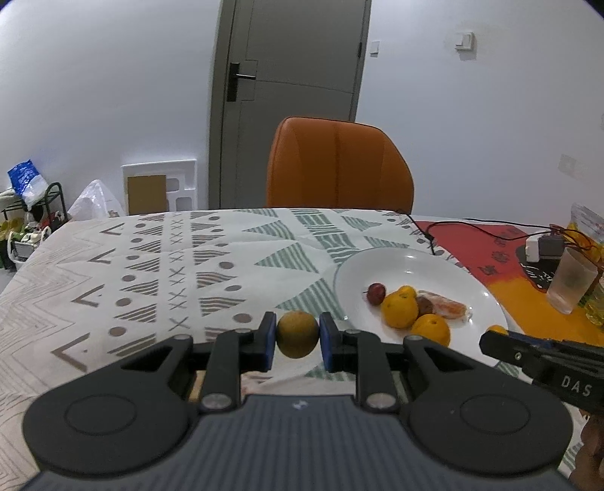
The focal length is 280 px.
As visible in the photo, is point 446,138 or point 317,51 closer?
point 446,138

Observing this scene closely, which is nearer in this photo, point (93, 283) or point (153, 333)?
point (153, 333)

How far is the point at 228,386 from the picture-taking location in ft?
0.216

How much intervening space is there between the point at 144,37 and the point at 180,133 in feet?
2.112

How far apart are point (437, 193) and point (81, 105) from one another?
1923mm

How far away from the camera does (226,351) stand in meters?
0.085

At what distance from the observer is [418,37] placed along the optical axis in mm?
958

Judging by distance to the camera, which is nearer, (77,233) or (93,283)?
(93,283)

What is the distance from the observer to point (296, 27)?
1.231m

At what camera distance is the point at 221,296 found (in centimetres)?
28.8

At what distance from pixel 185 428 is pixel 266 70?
1675 mm

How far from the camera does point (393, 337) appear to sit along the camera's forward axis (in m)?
0.263

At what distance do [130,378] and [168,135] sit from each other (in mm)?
1633

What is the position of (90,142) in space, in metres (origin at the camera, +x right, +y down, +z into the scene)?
(-1.218, -0.640, 1.203)

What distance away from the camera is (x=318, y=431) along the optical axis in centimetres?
5.0

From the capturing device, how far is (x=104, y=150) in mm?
1261

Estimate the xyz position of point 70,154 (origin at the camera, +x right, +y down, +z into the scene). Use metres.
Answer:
(-1.362, -0.583, 1.180)

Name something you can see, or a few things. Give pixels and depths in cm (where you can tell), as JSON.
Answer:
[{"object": "patterned tablecloth", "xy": [150, 272], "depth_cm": 30.9}, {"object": "clear cup", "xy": [571, 281]}, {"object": "orange chair", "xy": [337, 166], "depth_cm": 79.2}, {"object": "dull greenish-yellow fruit", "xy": [298, 334], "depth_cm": 12.6}, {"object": "grey door", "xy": [290, 76], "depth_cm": 139.0}]
